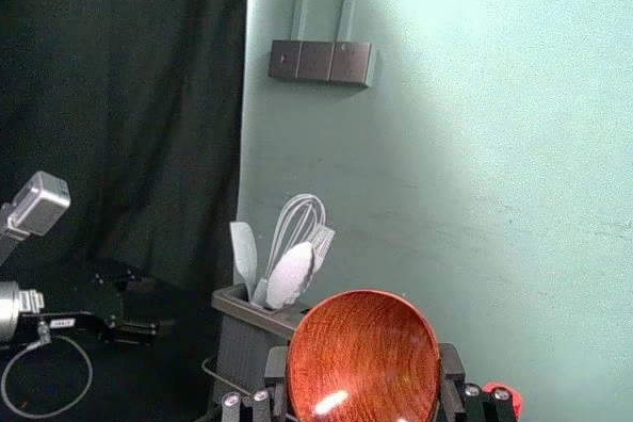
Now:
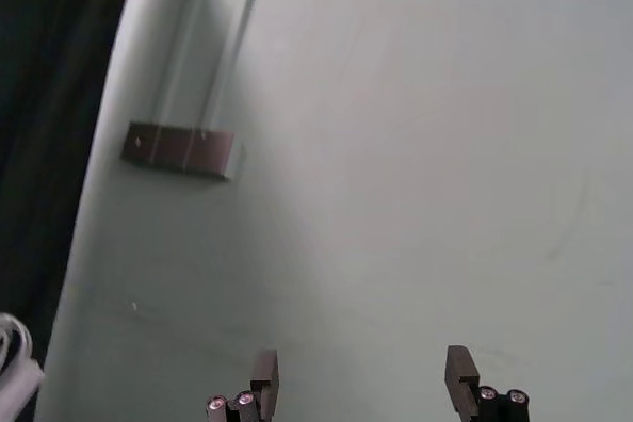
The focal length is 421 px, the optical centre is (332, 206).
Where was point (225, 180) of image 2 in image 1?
[366, 88]
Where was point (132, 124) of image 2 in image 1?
[275, 43]
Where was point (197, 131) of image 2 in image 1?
[336, 44]
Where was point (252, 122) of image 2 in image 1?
[386, 30]
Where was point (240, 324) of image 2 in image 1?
[389, 212]
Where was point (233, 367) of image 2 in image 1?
[386, 246]
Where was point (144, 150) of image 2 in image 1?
[289, 66]
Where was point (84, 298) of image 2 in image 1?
[253, 198]
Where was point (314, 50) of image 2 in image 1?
out of view
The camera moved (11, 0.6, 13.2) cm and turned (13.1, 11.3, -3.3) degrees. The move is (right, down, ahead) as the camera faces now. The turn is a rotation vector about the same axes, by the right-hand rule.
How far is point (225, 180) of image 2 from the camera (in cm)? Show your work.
In image 1: (366, 88)
Lens distortion: small
Corrected for the turn = (366, 88) rotated by (-13.1, -11.3, 3.3) degrees = (286, 187)
Parallax in x = 286 - 225 = 61 px
Pixels from centre = 286 - 332 = -46 px
Depth = (focal length · move right - pixels from centre · move ahead) / parallax = (421 · 11 - (-46) · 13.2) / 61 = (4631 - (-607.2)) / 61 = 5238.2 / 61 = 85.9 cm
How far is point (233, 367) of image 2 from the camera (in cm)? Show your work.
In image 1: (386, 246)
Lens distortion: small
Corrected for the turn = (386, 246) rotated by (-13.1, -11.3, 3.3) degrees = (298, 348)
Parallax in x = 298 - 233 = 65 px
Pixels from centre = 298 - 332 = -34 px
Depth = (focal length · move right - pixels from centre · move ahead) / parallax = (421 · 11 - (-34) · 13.2) / 65 = (4631 - (-448.8)) / 65 = 5079.8 / 65 = 78.2 cm
